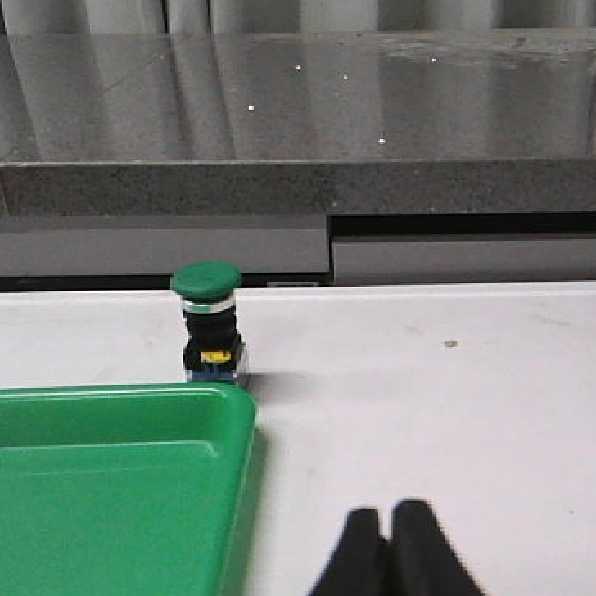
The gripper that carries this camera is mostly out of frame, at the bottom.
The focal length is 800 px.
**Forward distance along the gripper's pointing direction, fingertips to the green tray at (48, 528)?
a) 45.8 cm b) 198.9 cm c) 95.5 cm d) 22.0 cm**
d)

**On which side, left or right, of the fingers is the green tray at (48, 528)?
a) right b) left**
b)

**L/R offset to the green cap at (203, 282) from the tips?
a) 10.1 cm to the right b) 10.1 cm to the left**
b)

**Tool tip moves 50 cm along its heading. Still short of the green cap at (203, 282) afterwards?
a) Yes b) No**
b)

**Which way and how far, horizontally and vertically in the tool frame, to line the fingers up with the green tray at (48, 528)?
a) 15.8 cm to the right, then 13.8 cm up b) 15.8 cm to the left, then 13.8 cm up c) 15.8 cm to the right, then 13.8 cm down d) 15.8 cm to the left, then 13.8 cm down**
d)

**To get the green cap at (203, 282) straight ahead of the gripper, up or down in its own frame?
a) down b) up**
a)

